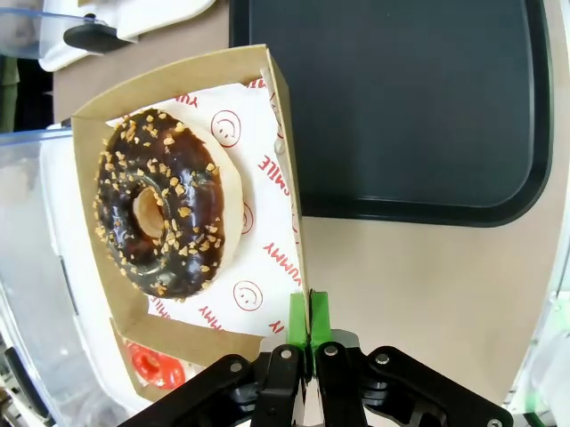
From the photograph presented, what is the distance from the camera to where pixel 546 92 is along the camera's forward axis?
181 millimetres

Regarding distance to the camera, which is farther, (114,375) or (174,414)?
(114,375)

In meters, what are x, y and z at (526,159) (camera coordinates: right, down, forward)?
(0.195, -0.047, 0.205)

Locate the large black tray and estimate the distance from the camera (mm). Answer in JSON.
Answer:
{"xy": [402, 98], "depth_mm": 227}

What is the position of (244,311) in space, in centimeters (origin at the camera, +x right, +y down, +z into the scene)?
(-2.1, 4.9, 16.3)

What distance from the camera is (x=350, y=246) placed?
27.2 centimetres

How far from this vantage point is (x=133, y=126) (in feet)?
0.41

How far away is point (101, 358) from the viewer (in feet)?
1.48

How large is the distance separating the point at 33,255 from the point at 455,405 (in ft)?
1.60

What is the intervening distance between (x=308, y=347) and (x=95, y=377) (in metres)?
0.54

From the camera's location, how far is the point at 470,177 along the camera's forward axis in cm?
22.5

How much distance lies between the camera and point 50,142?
347 mm

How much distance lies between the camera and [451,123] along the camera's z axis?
21.9cm

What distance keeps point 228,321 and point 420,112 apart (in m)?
0.20

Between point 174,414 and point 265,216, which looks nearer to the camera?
point 174,414

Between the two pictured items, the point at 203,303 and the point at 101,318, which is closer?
the point at 203,303

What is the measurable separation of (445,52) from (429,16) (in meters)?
0.03

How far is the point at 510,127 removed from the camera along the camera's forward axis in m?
0.20

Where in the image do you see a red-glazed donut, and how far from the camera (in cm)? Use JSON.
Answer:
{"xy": [153, 365], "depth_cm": 35.1}
